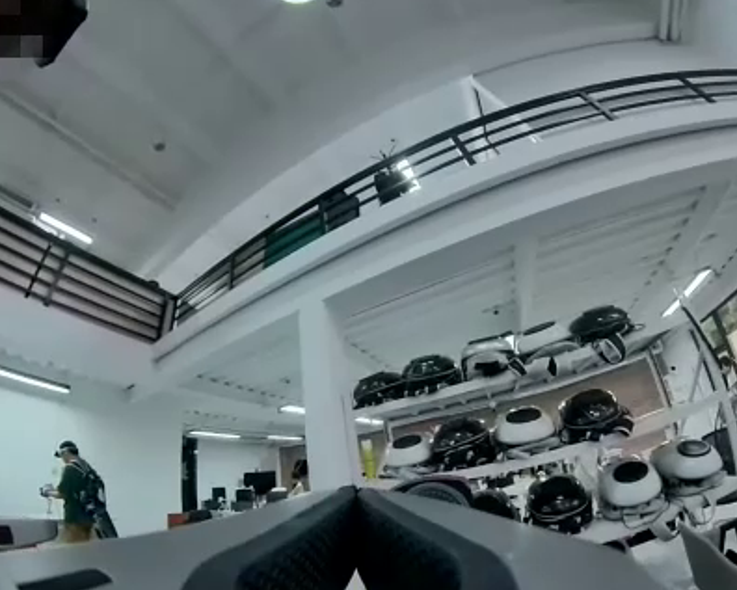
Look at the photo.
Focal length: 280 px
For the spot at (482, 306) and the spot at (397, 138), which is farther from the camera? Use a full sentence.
Ranking the spot at (482, 306) and the spot at (397, 138) by depth, the farther comes out as the spot at (397, 138).
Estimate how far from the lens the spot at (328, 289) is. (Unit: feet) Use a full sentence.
The camera sees the spot at (328, 289) at a depth of 6.4 feet.
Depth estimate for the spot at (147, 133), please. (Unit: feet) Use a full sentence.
In camera coordinates, the spot at (147, 133) has a depth of 11.1 feet.
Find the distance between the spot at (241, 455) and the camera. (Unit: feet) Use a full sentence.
The spot at (241, 455) is at a depth of 20.3 feet.
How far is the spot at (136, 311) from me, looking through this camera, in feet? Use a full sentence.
The spot at (136, 311) has a depth from the camera of 9.7 feet.
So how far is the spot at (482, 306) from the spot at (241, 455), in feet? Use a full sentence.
Measured in 3D, the distance from the spot at (482, 306) to the spot at (241, 455) is 22.8 feet.
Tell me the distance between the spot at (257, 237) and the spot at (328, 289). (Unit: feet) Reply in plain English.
Straight-line distance, the spot at (257, 237) to the spot at (328, 289): 5.4 feet.
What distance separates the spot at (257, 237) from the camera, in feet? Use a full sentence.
The z-distance from the camera to the spot at (257, 237) is 10.2 feet.
